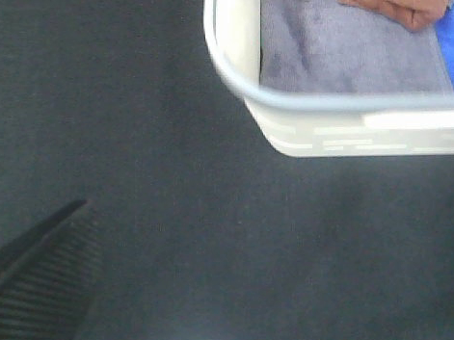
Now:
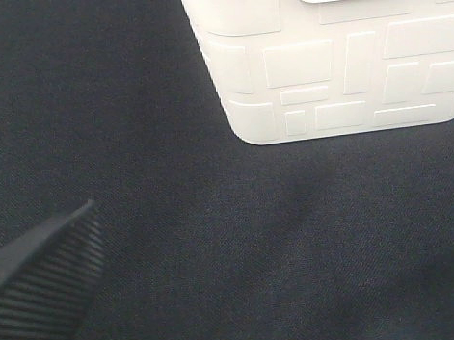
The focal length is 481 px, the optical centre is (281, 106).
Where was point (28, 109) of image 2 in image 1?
[58, 80]
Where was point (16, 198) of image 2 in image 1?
[57, 185]
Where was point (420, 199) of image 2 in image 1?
[441, 234]
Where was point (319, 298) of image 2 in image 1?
[336, 320]
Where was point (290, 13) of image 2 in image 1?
[352, 120]
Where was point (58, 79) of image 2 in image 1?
[85, 45]
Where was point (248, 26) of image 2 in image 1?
[304, 122]
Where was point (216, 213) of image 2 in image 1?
[247, 225]
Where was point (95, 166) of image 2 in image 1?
[131, 158]
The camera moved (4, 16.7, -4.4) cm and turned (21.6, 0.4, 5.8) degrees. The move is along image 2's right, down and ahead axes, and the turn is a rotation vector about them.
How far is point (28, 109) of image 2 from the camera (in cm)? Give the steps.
Match in image 1: (58, 80)
Lens distortion: small
With the camera's turn undone = (58, 80) rotated by (-21.6, -0.4, -5.8) degrees = (48, 292)
Shift in y = 292 − 109 = 183 px
Pixels from centre = 292 − 106 = 186 px
Depth = (focal length × move down − pixels from centre × move ahead) ÷ shift = (481 × 16.7 − 186 × (-4.4)) ÷ 183 = (8032.7 − (-818.4)) ÷ 183 = 8851.1 ÷ 183 = 48.4 cm
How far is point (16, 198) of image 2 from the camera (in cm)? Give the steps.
Match in image 1: (57, 185)
Lens distortion: small
With the camera's turn undone = (57, 185) rotated by (-21.6, -0.4, -5.8) degrees = (37, 423)
Shift in y = 423 − 198 = 225 px
Pixels from centre = 423 − 106 = 317 px
Depth = (focal length × move down − pixels from centre × move ahead) ÷ shift = (481 × 16.7 − 317 × (-4.4)) ÷ 225 = (8032.7 − (-1394.8)) ÷ 225 = 9427.5 ÷ 225 = 41.9 cm
